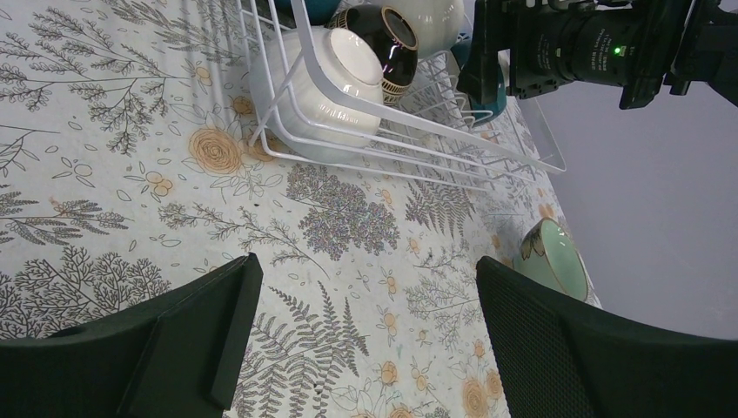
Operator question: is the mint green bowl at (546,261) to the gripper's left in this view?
no
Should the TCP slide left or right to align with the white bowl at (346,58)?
Left, I think.
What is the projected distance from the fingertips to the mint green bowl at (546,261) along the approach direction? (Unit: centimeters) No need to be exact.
Approximately 17 centimeters.
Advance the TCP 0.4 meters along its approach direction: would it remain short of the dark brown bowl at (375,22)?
no
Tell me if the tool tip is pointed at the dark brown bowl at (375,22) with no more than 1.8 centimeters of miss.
no
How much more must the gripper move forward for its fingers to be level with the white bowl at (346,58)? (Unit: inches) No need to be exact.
Around 7 inches to go.
